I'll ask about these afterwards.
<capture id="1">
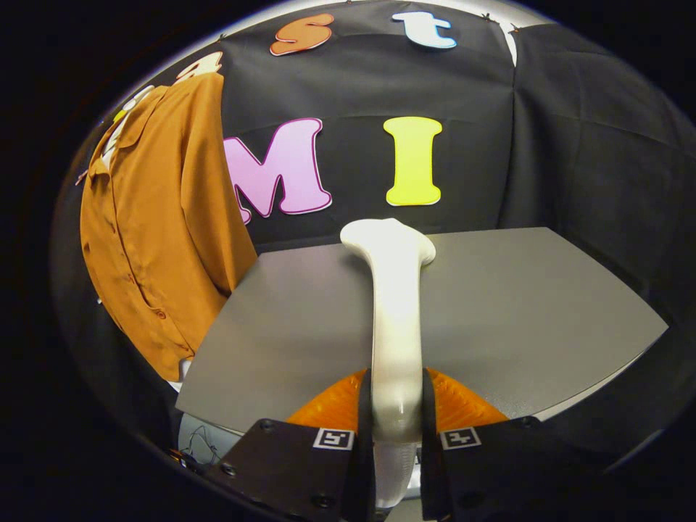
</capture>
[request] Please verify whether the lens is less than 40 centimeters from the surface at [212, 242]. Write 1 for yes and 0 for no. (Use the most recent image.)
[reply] 1
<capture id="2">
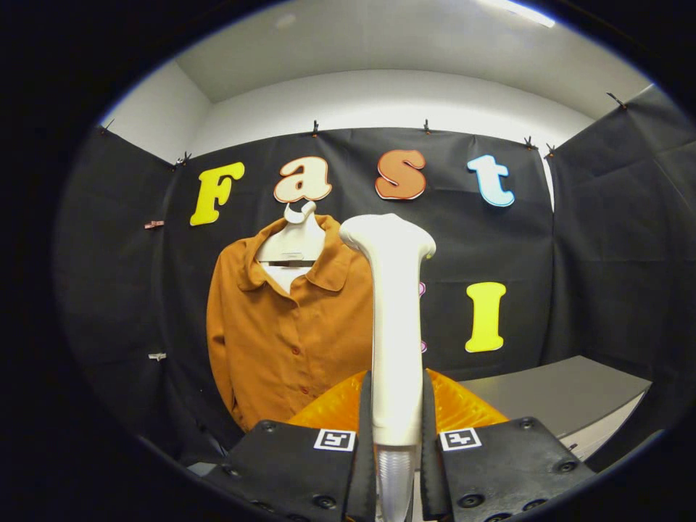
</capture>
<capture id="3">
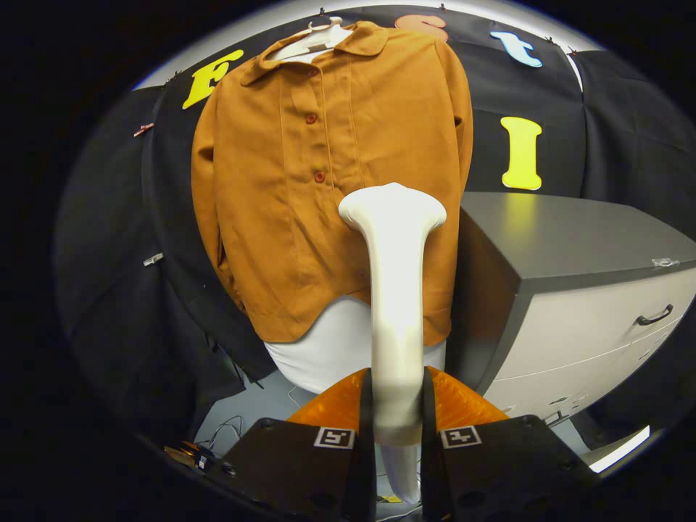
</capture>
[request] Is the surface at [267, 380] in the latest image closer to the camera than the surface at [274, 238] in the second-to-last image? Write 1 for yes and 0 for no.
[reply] 0
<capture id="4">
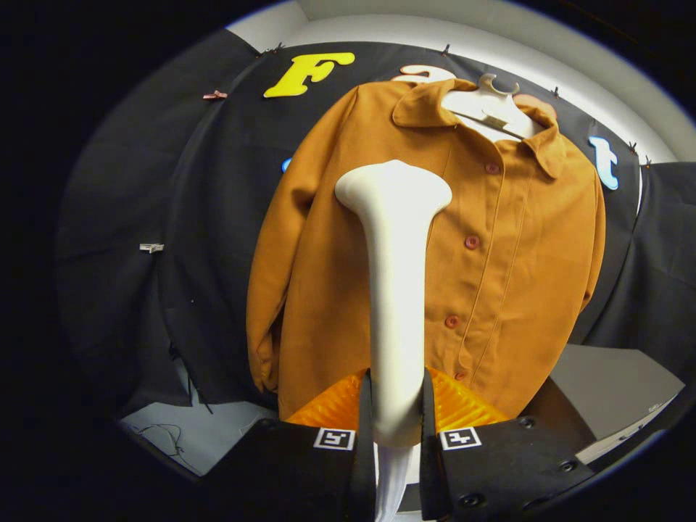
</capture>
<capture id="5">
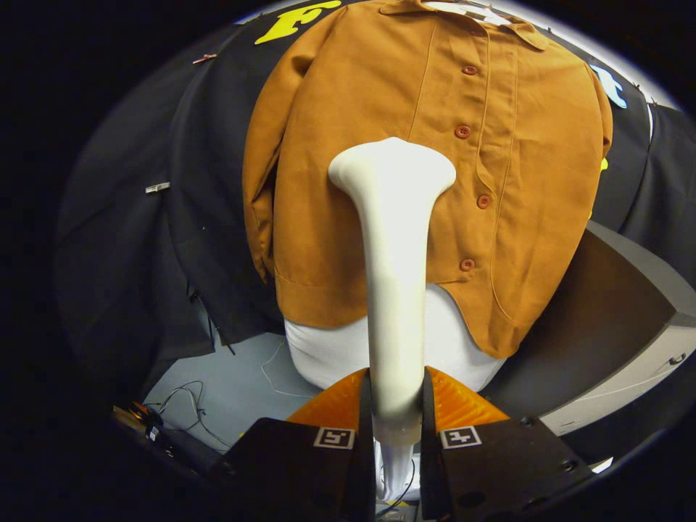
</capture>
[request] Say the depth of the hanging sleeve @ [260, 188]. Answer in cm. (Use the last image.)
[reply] 26.2 centimeters.
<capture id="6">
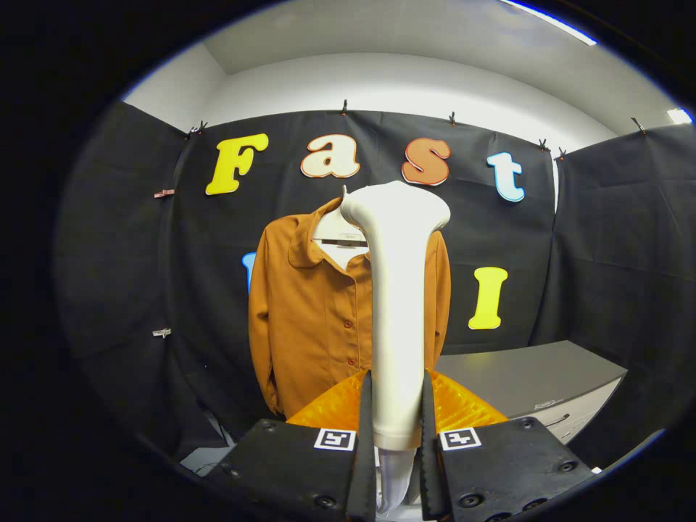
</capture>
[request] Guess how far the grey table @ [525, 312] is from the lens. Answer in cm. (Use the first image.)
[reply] 17.0 centimeters.
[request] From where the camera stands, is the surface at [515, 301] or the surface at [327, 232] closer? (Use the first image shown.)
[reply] The surface at [515, 301].
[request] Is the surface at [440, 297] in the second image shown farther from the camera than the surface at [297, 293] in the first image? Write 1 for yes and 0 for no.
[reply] 1
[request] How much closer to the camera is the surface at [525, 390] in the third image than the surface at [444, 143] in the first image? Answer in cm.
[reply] 37.7 centimeters.
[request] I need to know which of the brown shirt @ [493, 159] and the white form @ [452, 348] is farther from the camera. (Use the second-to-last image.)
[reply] The white form.
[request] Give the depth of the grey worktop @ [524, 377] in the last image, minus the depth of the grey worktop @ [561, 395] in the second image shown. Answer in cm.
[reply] 12.6 centimeters.
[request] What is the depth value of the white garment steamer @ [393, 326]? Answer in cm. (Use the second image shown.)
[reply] 11.9 centimeters.
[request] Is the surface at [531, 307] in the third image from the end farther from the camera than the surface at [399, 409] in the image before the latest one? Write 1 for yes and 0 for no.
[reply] 1
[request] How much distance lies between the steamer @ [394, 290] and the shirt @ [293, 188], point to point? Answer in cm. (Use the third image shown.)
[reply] 23.6 centimeters.
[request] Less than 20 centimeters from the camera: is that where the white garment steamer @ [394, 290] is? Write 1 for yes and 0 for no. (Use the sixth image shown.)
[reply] 1
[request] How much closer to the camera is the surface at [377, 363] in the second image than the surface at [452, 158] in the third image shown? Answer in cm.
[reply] 12.5 centimeters.
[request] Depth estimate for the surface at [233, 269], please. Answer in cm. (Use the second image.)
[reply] 46.4 centimeters.
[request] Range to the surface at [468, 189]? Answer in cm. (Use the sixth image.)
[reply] 86.4 centimeters.
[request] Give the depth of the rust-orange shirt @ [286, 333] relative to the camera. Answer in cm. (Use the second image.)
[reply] 40.8 centimeters.
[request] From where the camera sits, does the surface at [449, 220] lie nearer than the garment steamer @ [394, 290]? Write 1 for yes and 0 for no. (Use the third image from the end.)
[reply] 0
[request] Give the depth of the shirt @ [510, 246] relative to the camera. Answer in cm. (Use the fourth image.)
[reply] 20.6 centimeters.
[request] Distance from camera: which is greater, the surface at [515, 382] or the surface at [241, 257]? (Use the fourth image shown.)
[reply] The surface at [241, 257].
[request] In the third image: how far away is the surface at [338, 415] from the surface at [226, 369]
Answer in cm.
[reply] 150.3 centimeters.
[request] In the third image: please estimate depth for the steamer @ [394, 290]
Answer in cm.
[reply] 12.7 centimeters.
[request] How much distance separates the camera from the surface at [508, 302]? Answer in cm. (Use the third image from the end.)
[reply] 20.8 centimeters.
